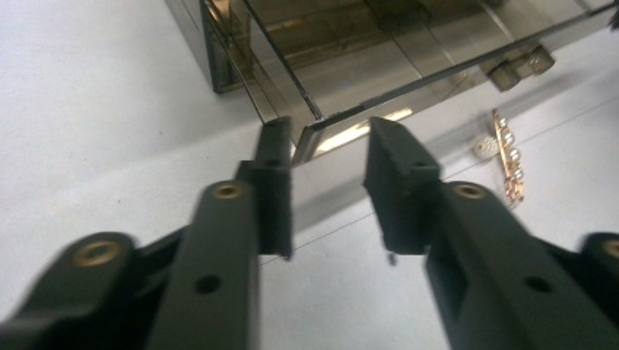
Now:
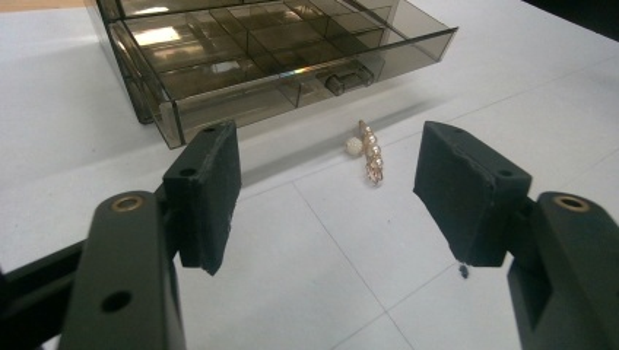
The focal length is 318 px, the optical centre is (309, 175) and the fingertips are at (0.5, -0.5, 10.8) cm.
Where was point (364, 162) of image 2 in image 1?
[496, 169]
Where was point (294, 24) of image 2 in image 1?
out of view
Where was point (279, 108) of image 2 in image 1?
[422, 104]
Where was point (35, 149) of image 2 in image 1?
[86, 127]
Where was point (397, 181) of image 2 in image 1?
[538, 201]
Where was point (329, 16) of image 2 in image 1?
out of view
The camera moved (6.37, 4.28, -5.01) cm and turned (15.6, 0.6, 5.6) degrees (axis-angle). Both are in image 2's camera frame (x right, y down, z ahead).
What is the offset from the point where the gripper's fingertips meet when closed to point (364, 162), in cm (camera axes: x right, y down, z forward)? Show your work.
In image 1: (496, 169)
Lens distortion: small
With the camera's turn undone = (496, 169) rotated by (-15.6, -0.6, -5.6) degrees = (499, 238)
Parallax in x = 499 - 364 = 135 px
Pixels from centre = 499 - 309 = 190 px
Depth = (focal length × move right - pixels from centre × move ahead) / parallax = (318 × 6.37 - 190 × (-5.01)) / 135 = (2025.66 - (-951.9)) / 135 = 2977.56 / 135 = 22.1 cm
Right of the camera = (x - centre x) × depth / focal length = (364 - 309) × 22.1 / 318 = 3.8 cm
Down from the camera = (y - centre y) × depth / focal length = (162 - 175) × 22.1 / 318 = -0.9 cm
Offset = (right, down, depth) - fingertips = (3.8, -0.9, 22.1) - (0.5, -0.5, 10.8) = (3.3, -0.4, 11.3) cm
Between the fingers? no
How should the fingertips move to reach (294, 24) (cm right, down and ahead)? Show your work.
In image 1: out of view, so can't triangulate
Depth ≈ 24.2 cm
Right of the camera = (x - centre x) × depth / focal length = (294 - 309) × 24.2 / 318 = -1.1 cm
Down from the camera = (y - centre y) × depth / focal length = (24 - 175) × 24.2 / 318 = -11.5 cm
Offset = (right, down, depth) - fingertips = (-1.1, -11.5, 24.2) - (0.5, -0.5, 10.8) = (-1.6, -11.0, 13.4) cm
Between the fingers? no
